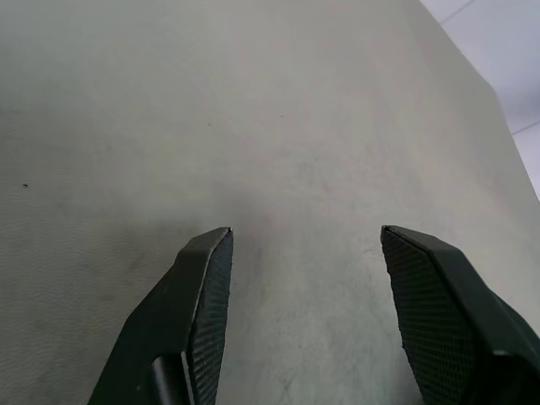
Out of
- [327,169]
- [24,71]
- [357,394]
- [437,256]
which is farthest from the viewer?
[327,169]

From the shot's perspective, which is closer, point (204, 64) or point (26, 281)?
point (26, 281)

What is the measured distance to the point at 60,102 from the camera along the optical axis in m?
0.104

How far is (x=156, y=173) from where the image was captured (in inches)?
4.57

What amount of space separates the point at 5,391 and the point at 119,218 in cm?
4.7

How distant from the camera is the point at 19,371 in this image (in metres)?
0.075

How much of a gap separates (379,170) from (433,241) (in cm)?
14.2

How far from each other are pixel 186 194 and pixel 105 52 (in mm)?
55

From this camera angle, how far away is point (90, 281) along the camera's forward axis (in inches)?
3.59

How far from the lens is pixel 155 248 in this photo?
106 mm

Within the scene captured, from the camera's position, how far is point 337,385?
13.3 cm

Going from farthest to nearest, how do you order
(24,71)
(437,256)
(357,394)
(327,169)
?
(327,169) → (357,394) → (24,71) → (437,256)

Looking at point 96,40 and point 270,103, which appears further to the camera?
point 270,103

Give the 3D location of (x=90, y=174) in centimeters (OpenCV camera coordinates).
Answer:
(-5.0, -0.8, 10.2)

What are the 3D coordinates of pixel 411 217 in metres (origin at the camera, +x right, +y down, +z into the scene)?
(0.089, 0.010, 0.230)

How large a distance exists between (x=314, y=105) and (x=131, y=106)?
0.348ft

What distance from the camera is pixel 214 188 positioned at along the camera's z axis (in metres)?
0.129

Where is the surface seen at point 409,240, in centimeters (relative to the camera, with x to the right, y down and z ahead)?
(3.3, 0.9, 8.6)

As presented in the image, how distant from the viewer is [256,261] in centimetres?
12.9

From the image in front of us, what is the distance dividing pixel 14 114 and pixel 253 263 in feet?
0.271

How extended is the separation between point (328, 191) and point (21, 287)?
0.424ft

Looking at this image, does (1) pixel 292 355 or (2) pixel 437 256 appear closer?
(2) pixel 437 256

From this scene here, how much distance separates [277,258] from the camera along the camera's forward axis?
136mm
